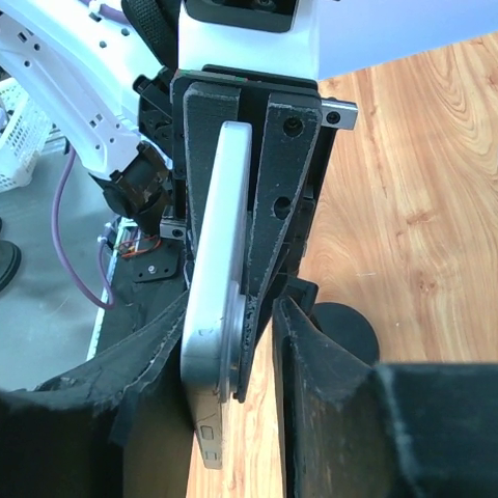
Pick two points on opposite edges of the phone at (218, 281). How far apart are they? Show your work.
Real size ≈ 8.3 cm
Endpoints: (197, 437), (241, 123)
Size in the image = √((241 - 197)² + (437 - 123)²) = 317 px
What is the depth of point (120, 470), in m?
0.06
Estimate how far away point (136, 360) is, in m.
0.09
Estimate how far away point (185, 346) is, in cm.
8.6
